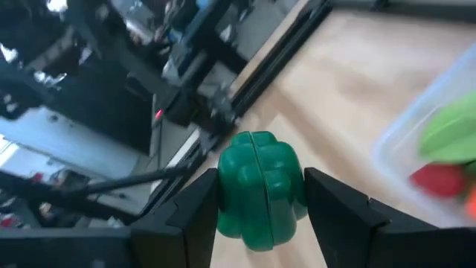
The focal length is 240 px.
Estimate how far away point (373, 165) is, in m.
0.282
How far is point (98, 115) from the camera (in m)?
3.979
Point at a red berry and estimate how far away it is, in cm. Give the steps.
Location: (439, 178)
Edge pixels: (437, 164), (437, 196)
Size in pixels = 196 − 164 = 32 px
Physical size ≈ 2.7 cm
Depth = focal length × physical size ÷ size in pixels = 240 × 2.7 ÷ 32 = 20.2 cm
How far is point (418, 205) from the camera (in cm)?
23.1
